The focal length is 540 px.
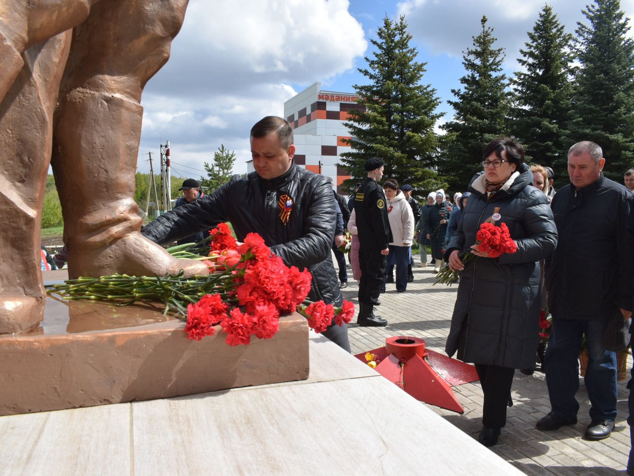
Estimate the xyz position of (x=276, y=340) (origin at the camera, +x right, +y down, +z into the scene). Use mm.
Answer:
(-157, 397, 2088)

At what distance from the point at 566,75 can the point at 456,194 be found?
22.1m

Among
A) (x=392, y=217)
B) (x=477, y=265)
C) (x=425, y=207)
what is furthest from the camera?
(x=425, y=207)

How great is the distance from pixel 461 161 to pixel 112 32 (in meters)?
29.2

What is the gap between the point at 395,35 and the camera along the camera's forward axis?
3186 cm

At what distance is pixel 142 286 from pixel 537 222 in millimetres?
2447

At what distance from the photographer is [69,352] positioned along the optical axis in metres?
1.78

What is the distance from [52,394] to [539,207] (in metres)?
2.95

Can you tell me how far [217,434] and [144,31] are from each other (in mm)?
1796

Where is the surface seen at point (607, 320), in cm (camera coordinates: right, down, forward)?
(201, 57, 371)

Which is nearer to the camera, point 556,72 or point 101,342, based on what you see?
point 101,342

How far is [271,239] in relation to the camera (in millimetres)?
3052

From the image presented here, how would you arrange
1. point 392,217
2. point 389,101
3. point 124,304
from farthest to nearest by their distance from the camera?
point 389,101, point 392,217, point 124,304

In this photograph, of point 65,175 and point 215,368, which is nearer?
point 215,368

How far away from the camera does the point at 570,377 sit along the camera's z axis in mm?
3841

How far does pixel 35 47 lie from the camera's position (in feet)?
6.92

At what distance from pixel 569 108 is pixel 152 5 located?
28.9 m

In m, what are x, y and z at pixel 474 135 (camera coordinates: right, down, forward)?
(8.72, -5.70, 29.83)

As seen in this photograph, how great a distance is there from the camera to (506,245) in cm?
322

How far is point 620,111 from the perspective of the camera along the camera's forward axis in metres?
23.8

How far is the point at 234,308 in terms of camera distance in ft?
6.21

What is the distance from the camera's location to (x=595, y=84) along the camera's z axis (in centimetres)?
2476
